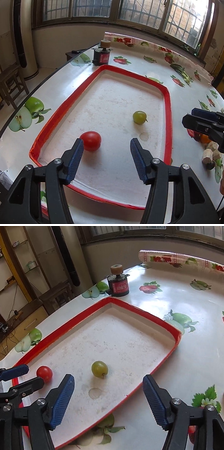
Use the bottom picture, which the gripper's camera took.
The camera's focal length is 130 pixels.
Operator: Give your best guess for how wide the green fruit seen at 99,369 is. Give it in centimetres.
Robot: Roughly 2.7 cm.
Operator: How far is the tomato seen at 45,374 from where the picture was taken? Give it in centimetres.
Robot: Roughly 20.2 cm.
